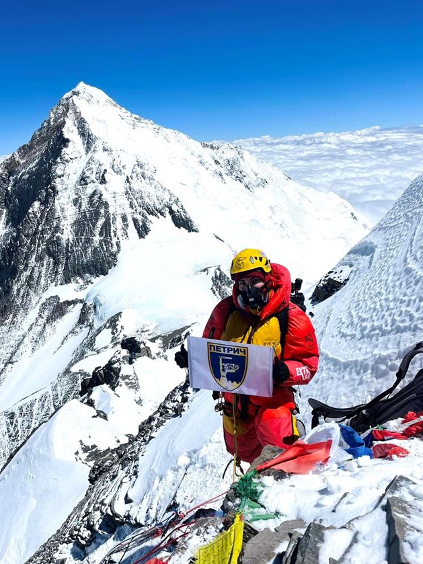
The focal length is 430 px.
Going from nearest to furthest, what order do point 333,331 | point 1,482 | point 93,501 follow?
point 333,331 → point 93,501 → point 1,482

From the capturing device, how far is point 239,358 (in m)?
5.75

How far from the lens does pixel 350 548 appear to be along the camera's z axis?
2844 mm

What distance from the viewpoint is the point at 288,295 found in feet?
19.3

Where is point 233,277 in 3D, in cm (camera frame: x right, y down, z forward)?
(31, -6, 597)

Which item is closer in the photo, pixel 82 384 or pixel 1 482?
pixel 1 482

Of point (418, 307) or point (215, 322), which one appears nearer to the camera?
point (215, 322)

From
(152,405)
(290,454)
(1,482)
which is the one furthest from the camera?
(152,405)

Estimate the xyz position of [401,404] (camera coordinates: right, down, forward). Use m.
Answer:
(2.73, 1.76, 6.15)

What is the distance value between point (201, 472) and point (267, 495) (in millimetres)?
6220

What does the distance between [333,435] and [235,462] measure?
5.31 feet

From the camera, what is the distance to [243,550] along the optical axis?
11.0 ft

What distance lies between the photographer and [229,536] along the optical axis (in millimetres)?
3644

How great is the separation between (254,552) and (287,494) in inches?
39.4

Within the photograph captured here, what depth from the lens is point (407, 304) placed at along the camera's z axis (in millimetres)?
9338

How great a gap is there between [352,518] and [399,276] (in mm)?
8743

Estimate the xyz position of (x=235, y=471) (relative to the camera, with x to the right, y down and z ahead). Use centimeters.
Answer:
(31, 248, 559)

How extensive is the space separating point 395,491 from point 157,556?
141 inches

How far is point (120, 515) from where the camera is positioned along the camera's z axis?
38.7 feet

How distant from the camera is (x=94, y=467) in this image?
2242cm

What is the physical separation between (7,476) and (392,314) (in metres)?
27.5

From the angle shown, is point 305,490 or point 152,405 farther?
point 152,405

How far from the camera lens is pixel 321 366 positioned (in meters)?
10.3
